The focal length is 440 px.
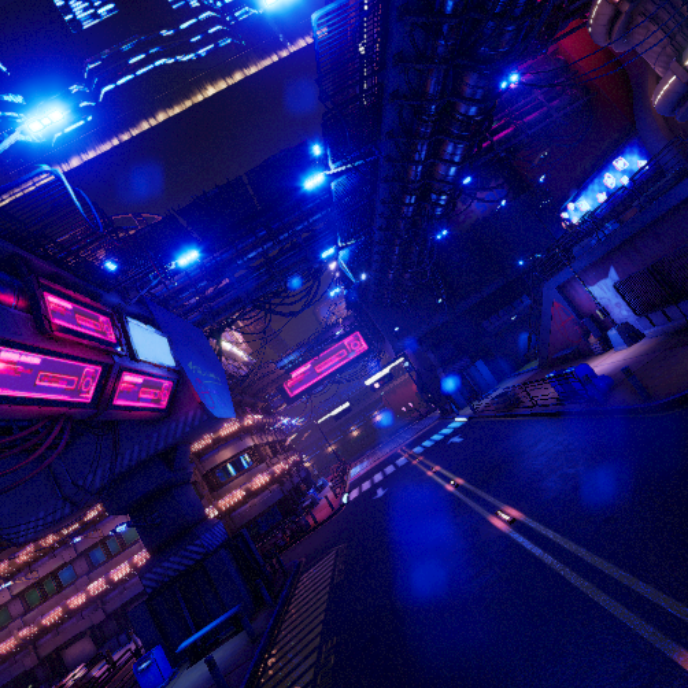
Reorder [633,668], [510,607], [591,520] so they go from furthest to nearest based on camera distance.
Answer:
[591,520]
[510,607]
[633,668]

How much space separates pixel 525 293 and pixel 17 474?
3986cm

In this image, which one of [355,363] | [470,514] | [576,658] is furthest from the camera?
[355,363]

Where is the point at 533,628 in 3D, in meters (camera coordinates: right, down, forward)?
(2.95, 4.38, 6.86)

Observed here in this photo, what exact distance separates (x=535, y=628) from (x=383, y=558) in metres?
8.37

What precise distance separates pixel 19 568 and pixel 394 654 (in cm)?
3581

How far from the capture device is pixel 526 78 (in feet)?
99.8

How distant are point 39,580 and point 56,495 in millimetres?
19428

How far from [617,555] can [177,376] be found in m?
16.1

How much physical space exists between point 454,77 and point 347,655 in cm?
1633

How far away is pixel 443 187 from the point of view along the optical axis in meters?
19.3

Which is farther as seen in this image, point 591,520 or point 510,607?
point 591,520

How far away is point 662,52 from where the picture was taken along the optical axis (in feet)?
58.5

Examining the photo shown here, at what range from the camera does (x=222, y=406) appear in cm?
2101

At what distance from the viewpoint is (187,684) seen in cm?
1462

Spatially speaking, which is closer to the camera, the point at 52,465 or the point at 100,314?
the point at 100,314

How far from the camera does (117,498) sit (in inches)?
741

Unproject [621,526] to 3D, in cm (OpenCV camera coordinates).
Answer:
(498, 326, 779)

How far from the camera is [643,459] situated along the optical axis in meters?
9.54

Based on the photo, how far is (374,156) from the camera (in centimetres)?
1705

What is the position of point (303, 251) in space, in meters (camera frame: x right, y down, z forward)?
(-2.61, -6.18, 28.90)

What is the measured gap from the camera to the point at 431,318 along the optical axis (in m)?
39.0

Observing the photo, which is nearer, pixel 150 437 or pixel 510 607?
pixel 510 607
